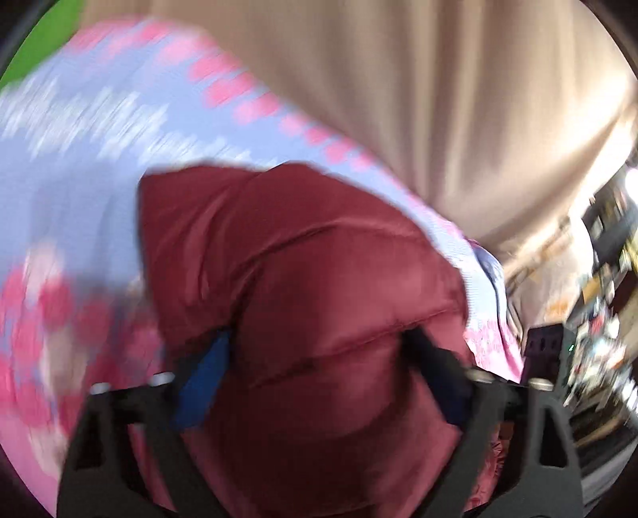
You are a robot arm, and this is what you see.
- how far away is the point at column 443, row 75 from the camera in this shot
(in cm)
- The depth of the point at column 443, row 75 is 23.8 cm.
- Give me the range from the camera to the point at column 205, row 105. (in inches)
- Measured from the camera, the point at column 205, row 105 is 8.2 in away.
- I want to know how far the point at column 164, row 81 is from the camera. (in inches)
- From the lens, the point at column 164, row 81 is about 6.4 in away.
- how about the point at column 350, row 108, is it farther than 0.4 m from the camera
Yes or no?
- No.
